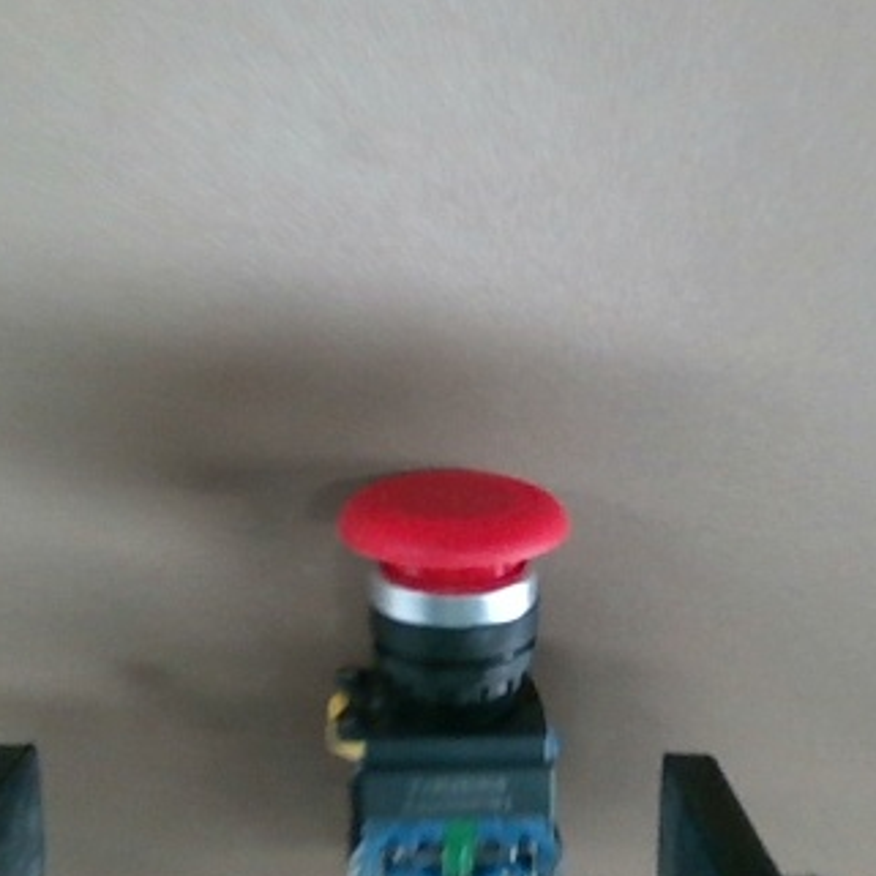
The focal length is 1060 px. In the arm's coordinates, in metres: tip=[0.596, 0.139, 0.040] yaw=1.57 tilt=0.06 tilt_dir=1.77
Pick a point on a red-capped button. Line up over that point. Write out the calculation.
Red-capped button: at (457, 525)
Going straight down, the gripper lands at: (359, 737)
Gap right in the image ≈ 0.017 m
Gap up in the image ≈ 0.036 m
Image right, in the arm's axes = (cos(yaw), sin(yaw)) = (cos(1.57), sin(1.57)) = (0.001, 1.000)
Image up, in the arm's axes = (-sin(yaw), cos(yaw)) = (-1.000, 0.001)
Move = gap right × image right + gap up × image up = 0.017 × (0.001, 1.000) + 0.036 × (-1.000, 0.001) = (-0.036, 0.017) m
Target = tip + move = (0.596, 0.139) + (-0.036, 0.017) = (0.560, 0.156) m
Distance to move = √((-0.036)² + 0.017²) = 0.040 m
Lined up already (within 0.02 m)? 0.040 ≥ 0.02, so no
